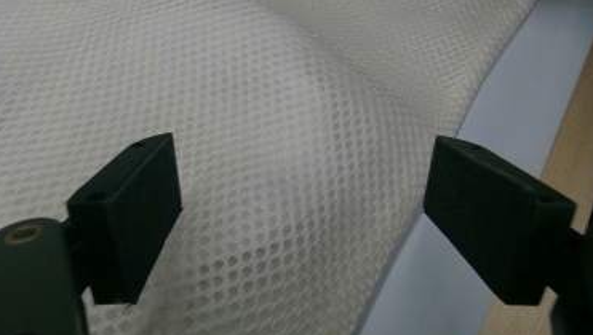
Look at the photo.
Prompt: Let me check the distance from point (224,96) to point (336,251). Give it in millimetres. No need to be exact.
Response: 74 millimeters

Prompt: Where along the depth axis is point (162,220), counting from the camera, in millimetres? No need to be exact.
Response: 91 millimeters

Prompt: I want the one farther from the camera, point (400,248) or point (13,212).
Response: Point (400,248)

Prompt: Report the depth value at point (224,96). Give it in millimetres. No need to be exact.
Response: 139 millimeters

Prompt: Let me know the depth of point (336,251). Give it in millimetres. No need to be exact.
Response: 123 millimeters

